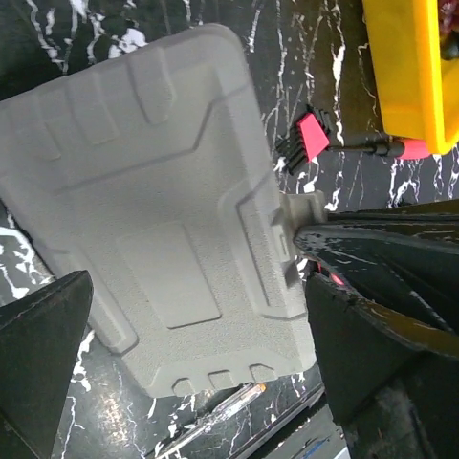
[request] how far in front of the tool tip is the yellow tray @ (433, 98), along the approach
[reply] about 0.201 m
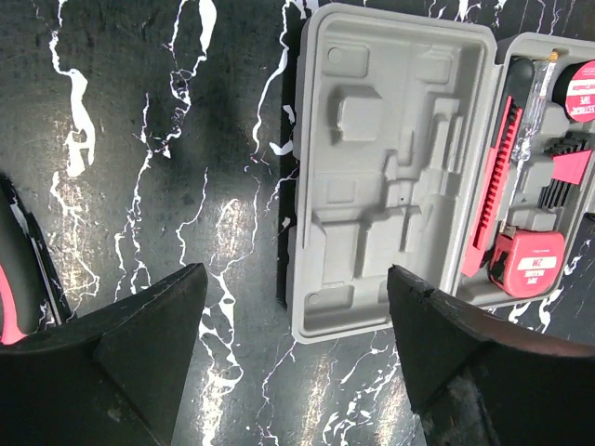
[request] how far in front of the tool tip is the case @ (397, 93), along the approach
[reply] about 0.127 m
